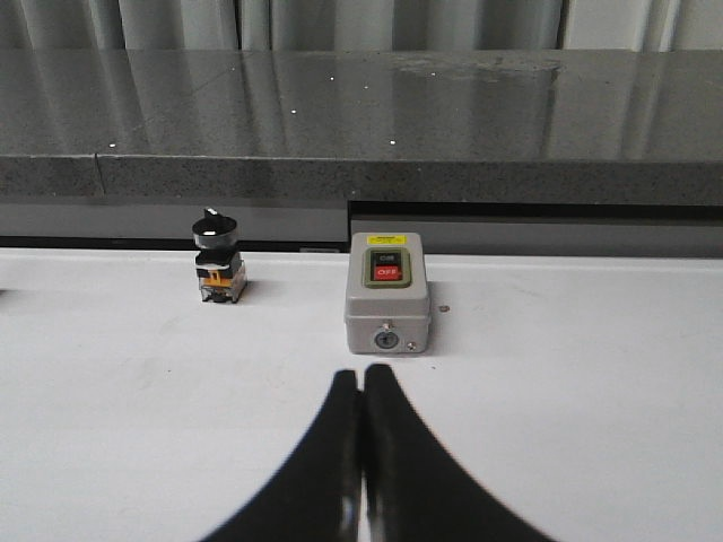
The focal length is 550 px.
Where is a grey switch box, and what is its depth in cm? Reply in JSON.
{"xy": [388, 316], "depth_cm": 37.7}
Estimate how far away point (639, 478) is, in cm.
30.2
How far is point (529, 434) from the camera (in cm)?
33.1
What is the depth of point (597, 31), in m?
1.00
